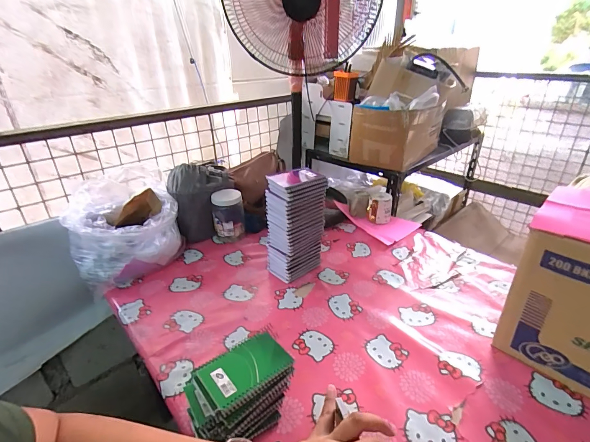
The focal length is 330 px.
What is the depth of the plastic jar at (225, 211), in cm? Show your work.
Edge pixels: (225, 188), (231, 241)
Real span ≈ 18.0 cm
Span in the image = √((231 − 225)² + (241 − 188)²) = 53 px
Distance from the camera = focal length × real span ÷ span in the image = 330 × 18.0 ÷ 53 = 112.1 cm
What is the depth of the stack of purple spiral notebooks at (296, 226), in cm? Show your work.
Edge pixels: (297, 169), (296, 279)
Real span ≈ 30.4 cm
Span in the image = √((297 − 296)² + (279 − 169)²) = 110 px
Distance from the camera = focal length × real span ÷ span in the image = 330 × 30.4 ÷ 110 = 91.2 cm
